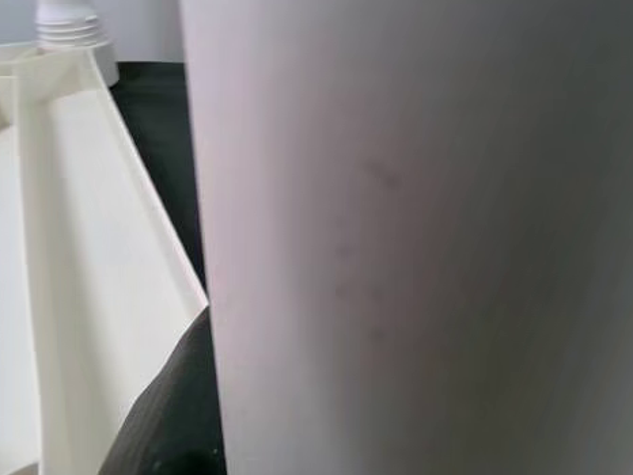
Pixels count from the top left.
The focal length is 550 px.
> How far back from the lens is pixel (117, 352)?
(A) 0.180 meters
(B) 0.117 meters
(A)
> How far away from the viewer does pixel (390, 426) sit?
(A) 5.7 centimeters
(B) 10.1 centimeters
(A)
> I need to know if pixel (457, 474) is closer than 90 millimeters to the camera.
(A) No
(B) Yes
(B)
